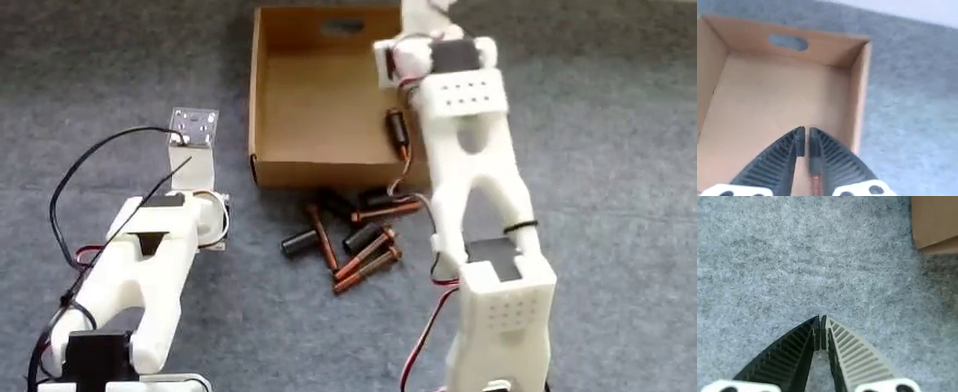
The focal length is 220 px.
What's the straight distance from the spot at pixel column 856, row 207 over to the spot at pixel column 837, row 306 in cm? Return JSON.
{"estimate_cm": 5.1}

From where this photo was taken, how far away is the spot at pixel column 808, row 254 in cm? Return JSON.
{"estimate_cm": 11.1}

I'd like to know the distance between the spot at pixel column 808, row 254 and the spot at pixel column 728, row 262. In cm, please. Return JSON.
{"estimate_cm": 4.2}

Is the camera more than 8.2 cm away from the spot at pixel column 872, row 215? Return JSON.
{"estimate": true}

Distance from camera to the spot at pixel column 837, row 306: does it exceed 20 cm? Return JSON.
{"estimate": false}

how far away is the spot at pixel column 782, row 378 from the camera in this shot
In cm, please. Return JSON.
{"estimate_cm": 8.3}

